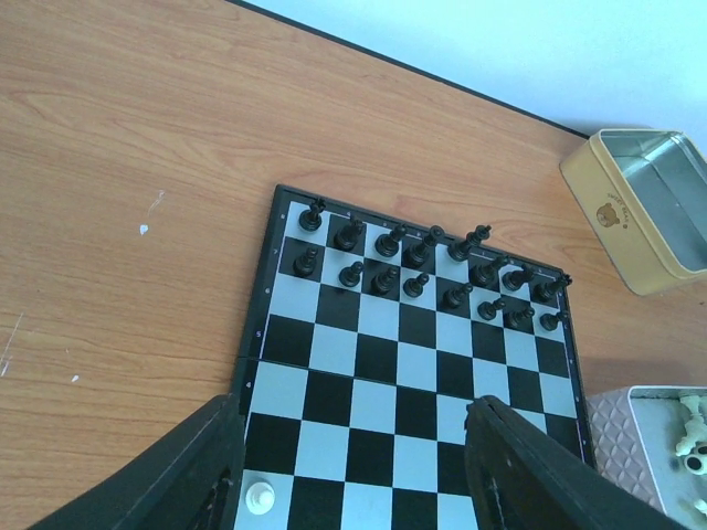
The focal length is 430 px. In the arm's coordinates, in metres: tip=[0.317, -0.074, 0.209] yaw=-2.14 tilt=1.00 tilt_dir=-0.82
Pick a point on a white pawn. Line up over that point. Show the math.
White pawn: at (261, 494)
Going straight down, the gripper lands at: (242, 478)
Error right in the picture ≈ 0.011 m
Error up in the picture ≈ -0.008 m
Picture right, in the arm's axes = (cos(yaw), sin(yaw)) = (cos(-2.14), sin(-2.14)) = (-0.539, -0.842)
Picture up, in the arm's axes = (-sin(yaw), cos(yaw)) = (0.842, -0.539)
Move = error right · picture right + error up · picture up = 0.011 · (-0.539, -0.842) + (-0.008) · (0.842, -0.539) = (-0.013, -0.005) m
New position = tip + move = (0.317, -0.074) + (-0.013, -0.005) = (0.304, -0.079) m
Distance to move = √((-0.013)² + (-0.005)²) = 0.014 m
Lined up before moving (within 0.02 m)? 0.014 < 0.02, so yes
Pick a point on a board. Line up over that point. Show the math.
Board: at (357, 381)
Going straight down, the gripper lands at: (242, 478)
Error right in the picture ≈ 0.069 m
Error up in the picture ≈ 0.061 m
Picture right, in the arm's axes = (cos(yaw), sin(yaw)) = (cos(-2.14), sin(-2.14)) = (-0.539, -0.842)
Picture up, in the arm's axes = (-sin(yaw), cos(yaw)) = (0.842, -0.539)
Move = error right · picture right + error up · picture up = 0.069 · (-0.539, -0.842) + 0.061 · (0.842, -0.539) = (0.014, -0.091) m
New position = tip + move = (0.317, -0.074) + (0.014, -0.091) = (0.331, -0.165) m
Distance to move = √(0.014² + (-0.091)²) = 0.092 m
Lined up before moving (within 0.02 m)? 0.092 ≥ 0.02, so no
